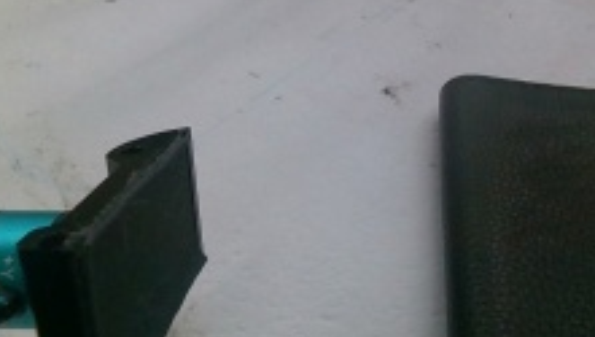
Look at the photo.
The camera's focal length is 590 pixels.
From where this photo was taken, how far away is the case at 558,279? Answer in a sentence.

The picture puts the case at 558,279 at a depth of 15.0 centimeters.

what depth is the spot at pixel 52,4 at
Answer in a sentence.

Along the camera's viewing axis, the spot at pixel 52,4 is 30.5 centimeters out.

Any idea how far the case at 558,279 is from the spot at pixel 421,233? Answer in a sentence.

Measured in 3D, the distance from the case at 558,279 to the spot at pixel 421,233 is 4.7 centimeters.

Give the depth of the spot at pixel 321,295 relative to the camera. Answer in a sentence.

The depth of the spot at pixel 321,295 is 17.4 centimeters.

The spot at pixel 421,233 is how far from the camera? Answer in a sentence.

The picture puts the spot at pixel 421,233 at a depth of 18.6 centimeters.

